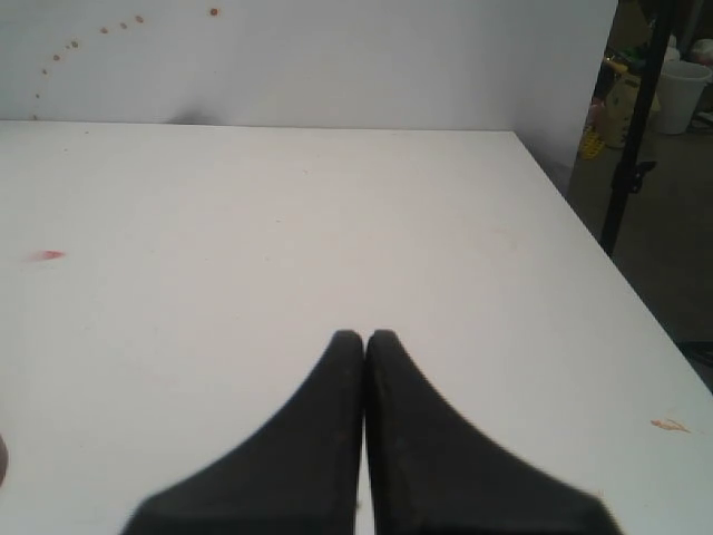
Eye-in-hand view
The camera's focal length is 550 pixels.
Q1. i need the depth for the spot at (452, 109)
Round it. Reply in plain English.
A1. From the viewpoint of this photo, the spot at (452, 109) is 70 centimeters away.

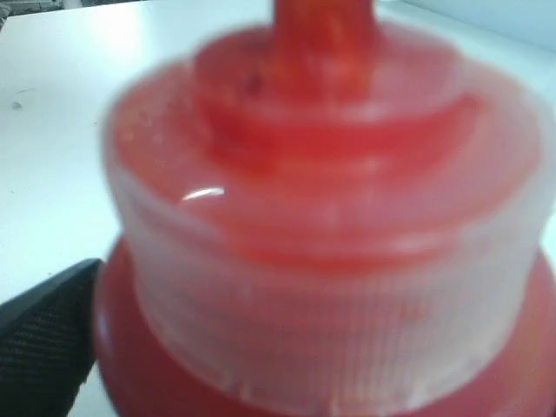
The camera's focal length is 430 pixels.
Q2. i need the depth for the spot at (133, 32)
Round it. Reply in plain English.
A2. From the viewpoint of this photo, the spot at (133, 32) is 72 centimeters away.

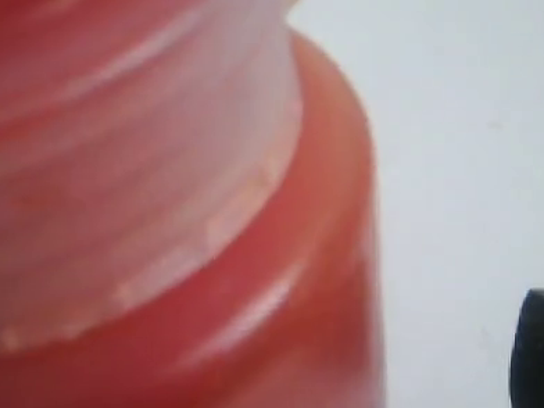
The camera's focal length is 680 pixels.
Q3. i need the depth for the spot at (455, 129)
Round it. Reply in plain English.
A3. From the viewpoint of this photo, the spot at (455, 129) is 29 centimeters away.

